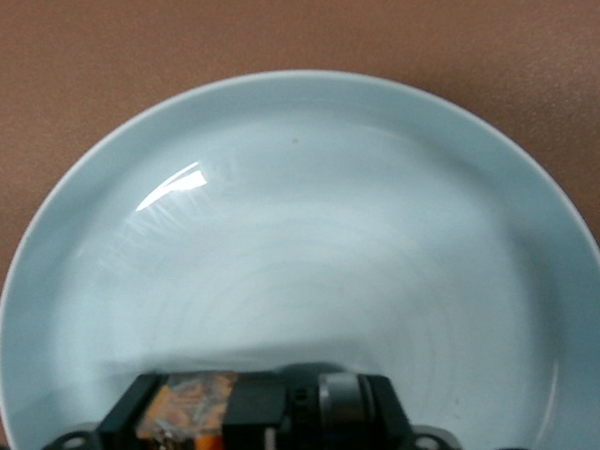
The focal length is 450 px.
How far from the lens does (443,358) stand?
143 millimetres

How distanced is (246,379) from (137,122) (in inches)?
3.37

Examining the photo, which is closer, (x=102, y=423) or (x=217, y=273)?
(x=102, y=423)

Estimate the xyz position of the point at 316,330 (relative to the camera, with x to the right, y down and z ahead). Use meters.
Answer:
(0.005, 0.034, 0.144)

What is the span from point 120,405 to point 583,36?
6.90 inches

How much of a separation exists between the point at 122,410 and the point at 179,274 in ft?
0.14

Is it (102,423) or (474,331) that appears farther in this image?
(474,331)

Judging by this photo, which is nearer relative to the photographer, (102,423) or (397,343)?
(102,423)

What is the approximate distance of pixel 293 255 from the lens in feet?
0.46

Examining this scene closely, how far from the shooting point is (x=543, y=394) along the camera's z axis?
14.0 cm

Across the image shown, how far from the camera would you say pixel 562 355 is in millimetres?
136

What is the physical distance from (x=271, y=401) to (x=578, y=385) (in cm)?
9.3

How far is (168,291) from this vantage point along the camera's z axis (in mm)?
142

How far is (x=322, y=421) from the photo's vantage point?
12.4 cm

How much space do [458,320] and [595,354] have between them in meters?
0.04

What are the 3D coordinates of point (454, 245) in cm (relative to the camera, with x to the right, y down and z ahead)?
(4.7, 0.6, 13.6)

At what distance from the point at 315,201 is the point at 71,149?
8.0cm

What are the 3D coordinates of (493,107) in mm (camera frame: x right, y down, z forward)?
(59, -36, 137)

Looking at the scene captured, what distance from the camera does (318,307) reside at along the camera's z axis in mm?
142

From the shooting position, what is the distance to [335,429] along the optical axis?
0.399ft

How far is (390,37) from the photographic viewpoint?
0.14 meters
